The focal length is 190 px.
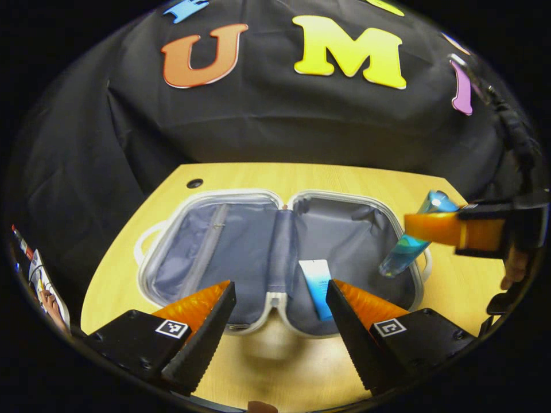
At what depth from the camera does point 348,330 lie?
3.14 inches

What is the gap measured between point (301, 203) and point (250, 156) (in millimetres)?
308

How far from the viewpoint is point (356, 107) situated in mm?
412

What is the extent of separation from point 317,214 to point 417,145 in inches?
18.90

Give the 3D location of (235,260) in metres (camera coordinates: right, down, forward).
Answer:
(-0.067, 0.100, 0.280)

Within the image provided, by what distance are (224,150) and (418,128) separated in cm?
65.6

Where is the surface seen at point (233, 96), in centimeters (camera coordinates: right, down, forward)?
(-12.6, -36.2, 43.0)

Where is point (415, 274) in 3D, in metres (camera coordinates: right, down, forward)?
(0.213, 0.119, 0.198)

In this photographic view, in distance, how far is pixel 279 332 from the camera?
0.663 ft

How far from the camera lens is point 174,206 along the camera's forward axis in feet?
1.43

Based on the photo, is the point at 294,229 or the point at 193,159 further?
the point at 193,159

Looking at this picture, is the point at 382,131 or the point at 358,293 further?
the point at 382,131

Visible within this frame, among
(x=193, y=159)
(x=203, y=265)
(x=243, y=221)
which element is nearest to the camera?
(x=203, y=265)

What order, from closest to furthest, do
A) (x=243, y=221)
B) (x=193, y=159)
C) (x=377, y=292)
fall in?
(x=377, y=292)
(x=243, y=221)
(x=193, y=159)

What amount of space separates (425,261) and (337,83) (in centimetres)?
56.1

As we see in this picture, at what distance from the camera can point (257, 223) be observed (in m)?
0.34

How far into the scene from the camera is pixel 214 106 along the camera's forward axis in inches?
17.77

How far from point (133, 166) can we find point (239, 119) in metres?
0.52

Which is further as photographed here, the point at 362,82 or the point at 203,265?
the point at 362,82

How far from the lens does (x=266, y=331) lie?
204 mm

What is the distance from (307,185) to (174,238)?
1.200 ft

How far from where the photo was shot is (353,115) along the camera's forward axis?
0.43m

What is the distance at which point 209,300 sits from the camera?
0.343 feet
